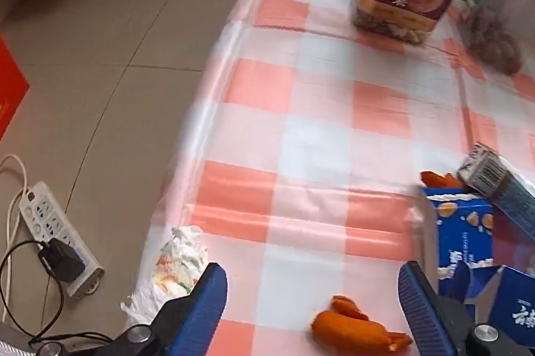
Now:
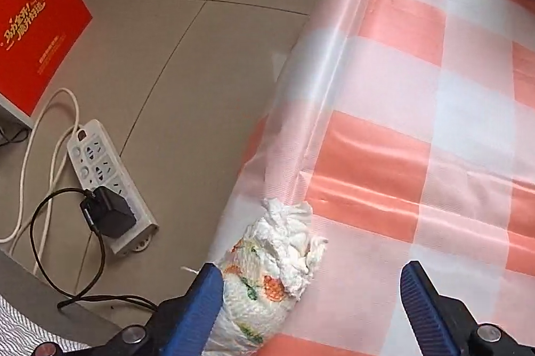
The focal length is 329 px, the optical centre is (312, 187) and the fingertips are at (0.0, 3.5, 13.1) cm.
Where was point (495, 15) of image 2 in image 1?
[342, 61]
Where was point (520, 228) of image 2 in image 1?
[357, 224]
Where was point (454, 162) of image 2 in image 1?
[296, 183]
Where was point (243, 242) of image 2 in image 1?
[168, 259]
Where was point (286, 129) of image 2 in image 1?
[176, 176]
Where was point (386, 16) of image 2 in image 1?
[247, 82]
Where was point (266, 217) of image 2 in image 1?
[183, 240]
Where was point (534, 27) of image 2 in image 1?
[380, 63]
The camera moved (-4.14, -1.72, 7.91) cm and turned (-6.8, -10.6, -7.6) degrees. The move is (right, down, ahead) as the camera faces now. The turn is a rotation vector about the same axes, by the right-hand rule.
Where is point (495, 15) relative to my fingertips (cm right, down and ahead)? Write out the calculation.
Same point in image 1: (342, 61)
Lens distortion: too large to triangulate
Depth by eye ≈ 20.6 cm
Right of the camera ≈ 14.6 cm
Down from the camera ≈ -13.7 cm
From the fingertips = (right, down, depth) − fingertips = (14.6, -13.7, 20.6) − (0.0, 3.5, 13.1) = (14.6, -17.2, 7.5) cm
If I closed now, would that point be between the fingertips? no
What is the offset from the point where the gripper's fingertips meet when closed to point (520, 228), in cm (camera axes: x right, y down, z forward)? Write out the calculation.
Same point in image 1: (357, 224)
Lens distortion: too large to triangulate
Depth by eye ≈ 15.9 cm
Right of the camera ≈ 11.8 cm
Down from the camera ≈ 2.3 cm
From the fingertips = (right, down, depth) − fingertips = (11.8, 2.3, 15.9) − (0.0, 3.5, 13.1) = (11.8, -1.2, 2.8) cm
If I closed now, would that point be between the fingertips? no
